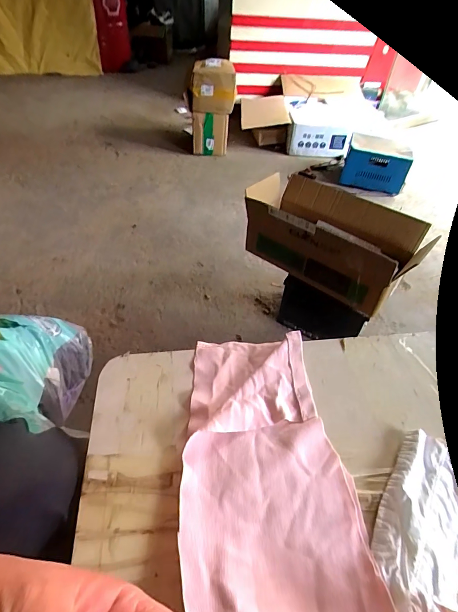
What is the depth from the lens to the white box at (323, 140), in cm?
164.4
